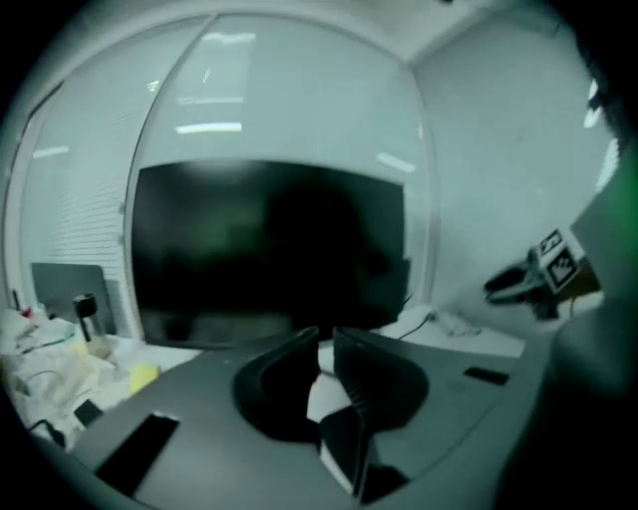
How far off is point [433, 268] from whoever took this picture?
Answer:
Roughly 69.4 centimetres.
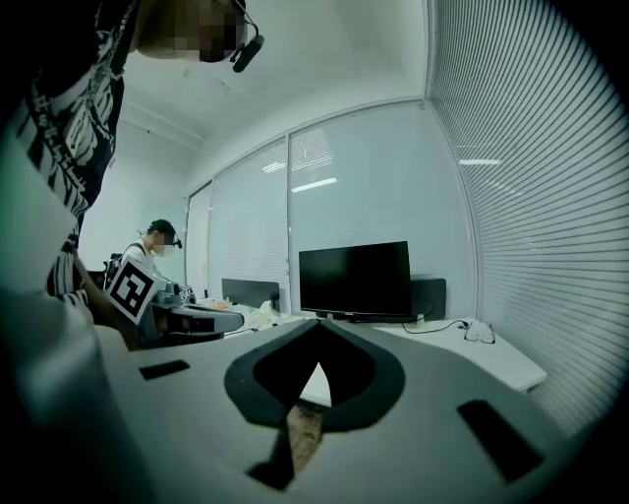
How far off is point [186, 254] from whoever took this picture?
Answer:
Roughly 207.7 centimetres.
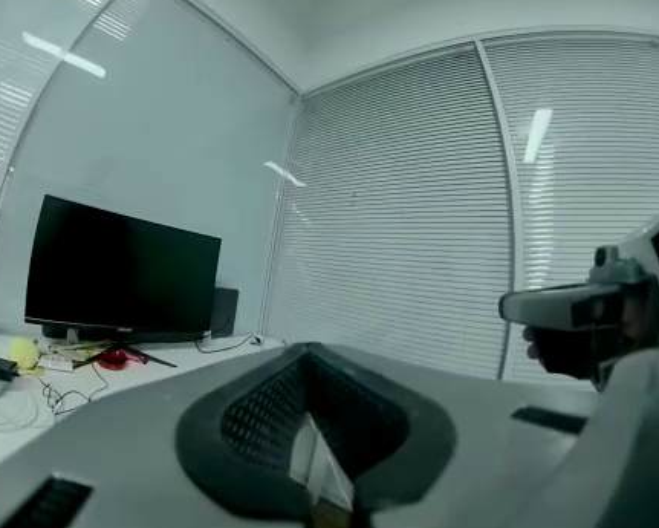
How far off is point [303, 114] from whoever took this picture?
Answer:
Roughly 138.4 centimetres.
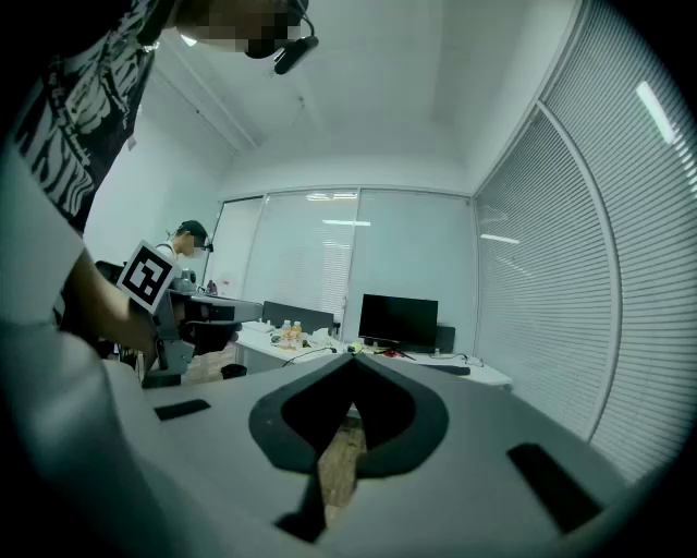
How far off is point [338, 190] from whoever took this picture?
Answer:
Roughly 181.3 centimetres.
